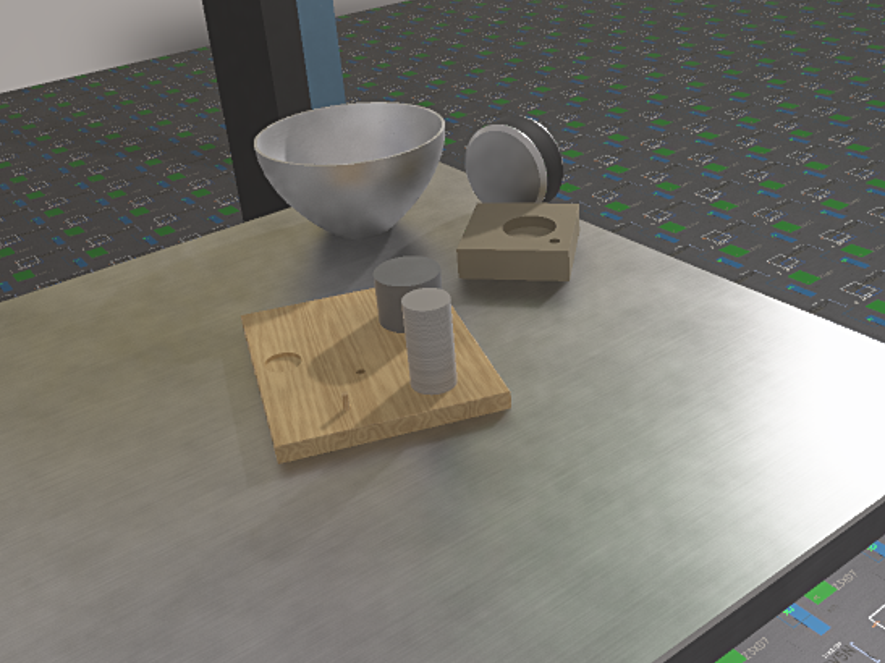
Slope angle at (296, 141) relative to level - 72°
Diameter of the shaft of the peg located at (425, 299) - 30 millimetres
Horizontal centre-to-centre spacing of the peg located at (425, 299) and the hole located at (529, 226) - 212 millimetres
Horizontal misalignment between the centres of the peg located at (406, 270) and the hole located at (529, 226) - 144 millimetres
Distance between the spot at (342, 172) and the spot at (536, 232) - 164 millimetres
